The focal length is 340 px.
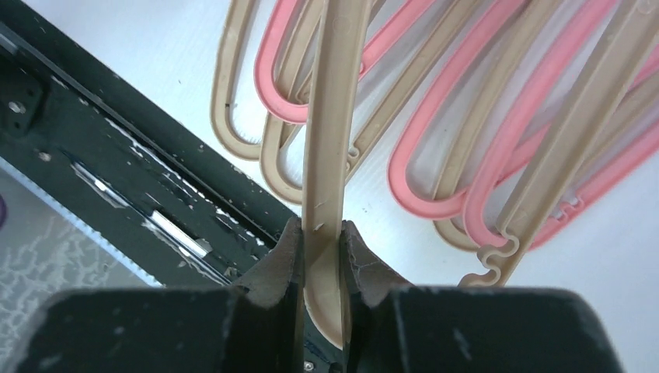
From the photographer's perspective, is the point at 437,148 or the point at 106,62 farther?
the point at 106,62

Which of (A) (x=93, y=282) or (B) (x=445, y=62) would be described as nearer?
(B) (x=445, y=62)

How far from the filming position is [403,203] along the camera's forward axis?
0.928 ft

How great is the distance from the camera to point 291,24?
0.907ft

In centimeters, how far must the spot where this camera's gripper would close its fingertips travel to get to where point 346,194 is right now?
15.6

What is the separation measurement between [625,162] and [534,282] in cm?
11.9

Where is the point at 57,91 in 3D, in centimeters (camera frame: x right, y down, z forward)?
(-27.4, -9.8, 33.7)

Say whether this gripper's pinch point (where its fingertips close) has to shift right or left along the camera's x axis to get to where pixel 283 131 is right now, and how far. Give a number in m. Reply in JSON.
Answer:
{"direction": "left", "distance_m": 0.038}

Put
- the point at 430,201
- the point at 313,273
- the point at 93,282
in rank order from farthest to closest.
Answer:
the point at 93,282 > the point at 430,201 > the point at 313,273

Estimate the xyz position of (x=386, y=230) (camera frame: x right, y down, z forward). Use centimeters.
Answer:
(5.3, 3.9, 30.4)

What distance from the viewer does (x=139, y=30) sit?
0.31m

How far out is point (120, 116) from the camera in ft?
1.10

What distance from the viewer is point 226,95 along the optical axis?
0.30 meters

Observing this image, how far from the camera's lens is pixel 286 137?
0.30 meters

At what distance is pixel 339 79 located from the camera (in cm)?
11.2

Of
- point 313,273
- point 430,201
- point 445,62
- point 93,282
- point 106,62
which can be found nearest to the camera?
point 313,273

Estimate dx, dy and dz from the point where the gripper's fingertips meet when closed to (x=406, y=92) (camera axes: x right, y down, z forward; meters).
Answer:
(0.066, -0.094, 0.125)

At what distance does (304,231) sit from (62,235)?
1.246ft

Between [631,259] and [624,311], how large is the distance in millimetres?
47

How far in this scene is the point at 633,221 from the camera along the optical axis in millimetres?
266

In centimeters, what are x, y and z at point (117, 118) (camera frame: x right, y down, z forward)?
(-21.3, -7.0, 33.8)

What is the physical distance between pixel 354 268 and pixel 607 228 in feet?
0.93

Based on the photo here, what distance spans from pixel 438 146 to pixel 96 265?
1.252 feet

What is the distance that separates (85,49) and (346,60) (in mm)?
339

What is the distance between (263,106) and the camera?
27.8 centimetres

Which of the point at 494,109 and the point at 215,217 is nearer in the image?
the point at 494,109

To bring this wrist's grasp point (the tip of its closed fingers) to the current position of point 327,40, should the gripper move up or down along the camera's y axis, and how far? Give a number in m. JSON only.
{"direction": "up", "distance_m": 0.064}
